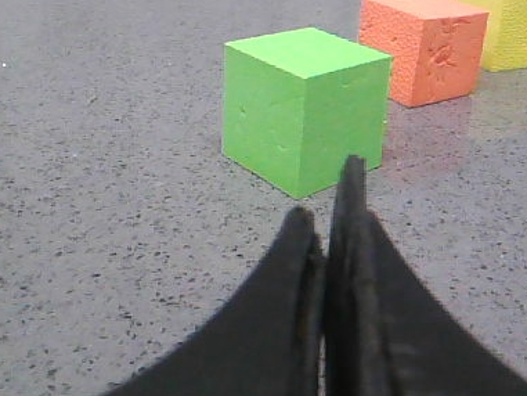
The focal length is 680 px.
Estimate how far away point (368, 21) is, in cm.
45.4
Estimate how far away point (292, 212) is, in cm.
12.2
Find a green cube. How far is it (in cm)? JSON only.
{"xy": [304, 111], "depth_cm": 30.4}
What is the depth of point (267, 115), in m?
0.321
